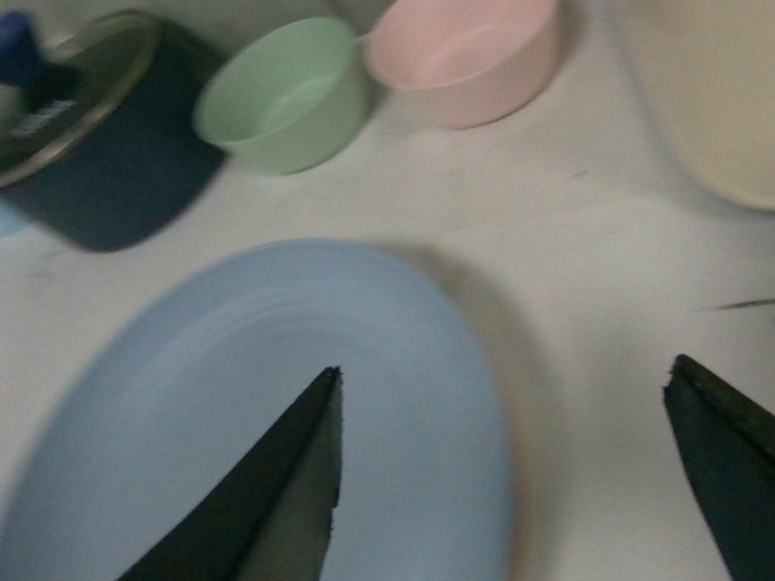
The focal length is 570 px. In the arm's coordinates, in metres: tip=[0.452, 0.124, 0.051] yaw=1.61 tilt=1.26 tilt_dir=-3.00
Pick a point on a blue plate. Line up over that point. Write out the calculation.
Blue plate: at (200, 375)
Spot straight below the gripper: (567, 552)
Offset right in the image ≈ -0.174 m
Offset up in the image ≈ 0.091 m
Image right, in the arm's axes = (cos(yaw), sin(yaw)) = (cos(1.61), sin(1.61)) = (-0.039, 0.999)
Image up, in the arm's axes = (-sin(yaw), cos(yaw)) = (-0.999, -0.039)
Move = offset right · image right + offset up · image up = -0.174 · (-0.039, 0.999) + 0.091 · (-0.999, -0.039) = (-0.084, -0.177) m
Goal = tip + move = (0.452, 0.124) + (-0.084, -0.177) = (0.368, -0.053) m
Length of the move = √((-0.084)² + (-0.177)²) = 0.196 m
Lined up before the move (within 0.02 m)? 0.196 ≥ 0.02, so no
